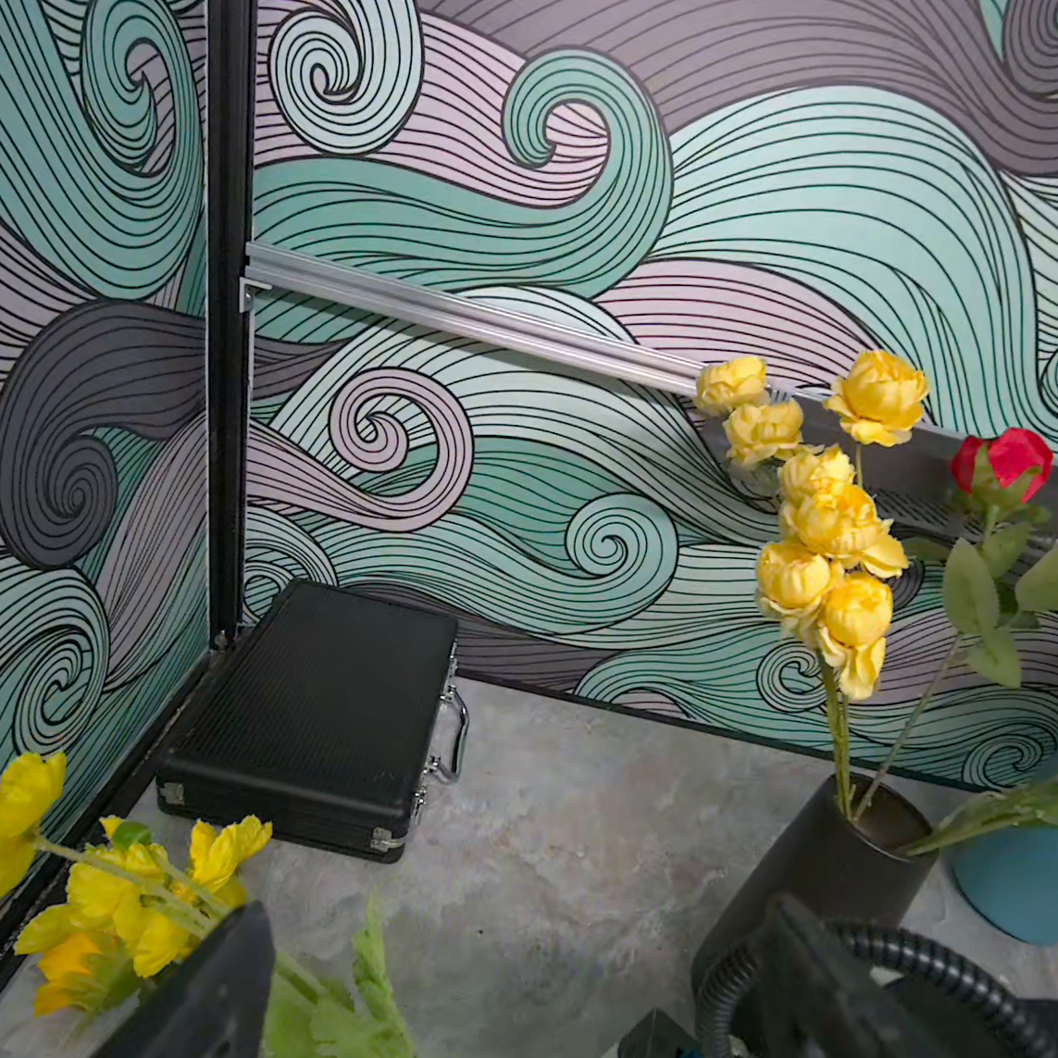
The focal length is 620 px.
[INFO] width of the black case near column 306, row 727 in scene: 8 in
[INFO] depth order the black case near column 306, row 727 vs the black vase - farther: the black case
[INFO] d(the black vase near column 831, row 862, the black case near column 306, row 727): 17 in
